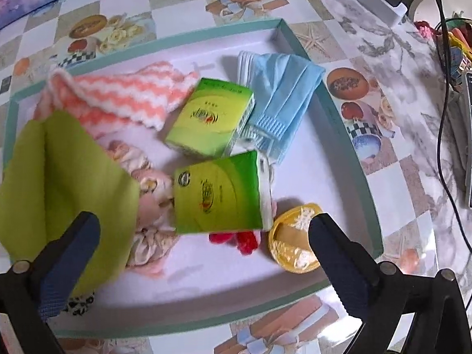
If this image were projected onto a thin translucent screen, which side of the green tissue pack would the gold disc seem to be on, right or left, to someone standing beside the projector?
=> Right
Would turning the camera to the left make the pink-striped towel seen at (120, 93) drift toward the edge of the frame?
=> No
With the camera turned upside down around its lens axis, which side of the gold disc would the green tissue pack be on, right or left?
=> Right
